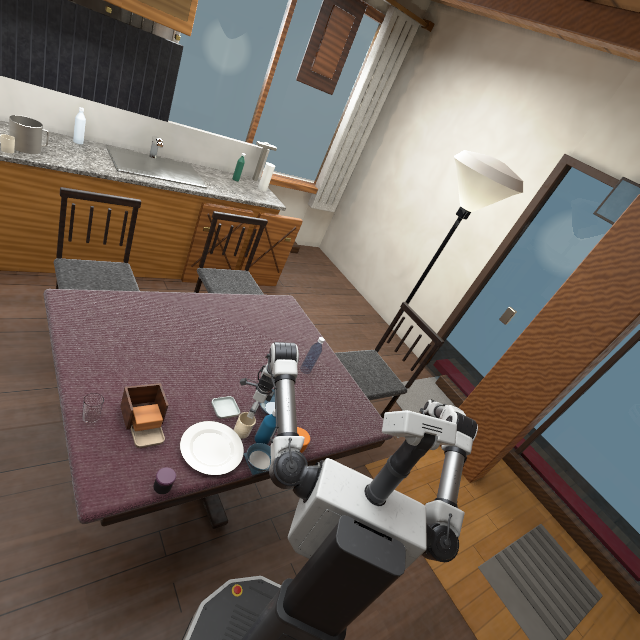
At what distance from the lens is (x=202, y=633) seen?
1655 mm

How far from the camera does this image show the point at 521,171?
366.7cm

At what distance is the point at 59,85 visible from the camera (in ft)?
9.945

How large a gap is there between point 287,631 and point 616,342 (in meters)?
2.521

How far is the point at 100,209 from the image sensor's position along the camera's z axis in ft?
10.384

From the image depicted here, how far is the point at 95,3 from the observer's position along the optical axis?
3126 mm

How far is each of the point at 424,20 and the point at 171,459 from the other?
4823mm

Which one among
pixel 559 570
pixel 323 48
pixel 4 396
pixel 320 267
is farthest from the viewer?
pixel 320 267

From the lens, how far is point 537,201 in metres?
3.506

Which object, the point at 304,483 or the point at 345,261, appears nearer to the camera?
the point at 304,483

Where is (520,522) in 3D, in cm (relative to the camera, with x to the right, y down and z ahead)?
(152.7, 154.3, 320.4)

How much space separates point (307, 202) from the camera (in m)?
5.295

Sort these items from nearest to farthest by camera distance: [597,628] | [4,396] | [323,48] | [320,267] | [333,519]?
1. [333,519]
2. [4,396]
3. [597,628]
4. [323,48]
5. [320,267]

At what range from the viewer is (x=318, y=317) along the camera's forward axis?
4400 mm

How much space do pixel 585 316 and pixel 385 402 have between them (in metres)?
1.700

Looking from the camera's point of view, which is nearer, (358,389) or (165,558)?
(165,558)

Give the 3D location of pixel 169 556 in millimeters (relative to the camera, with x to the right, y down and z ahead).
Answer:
(-737, 1158, 2059)

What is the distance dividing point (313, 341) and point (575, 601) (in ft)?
8.152

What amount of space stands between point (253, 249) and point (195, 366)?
1.575 meters

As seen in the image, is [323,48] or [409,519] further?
[323,48]

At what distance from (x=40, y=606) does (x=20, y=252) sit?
2.397 meters

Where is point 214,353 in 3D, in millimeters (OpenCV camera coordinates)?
(-550, 175, 2191)

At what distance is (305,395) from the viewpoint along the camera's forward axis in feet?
7.277
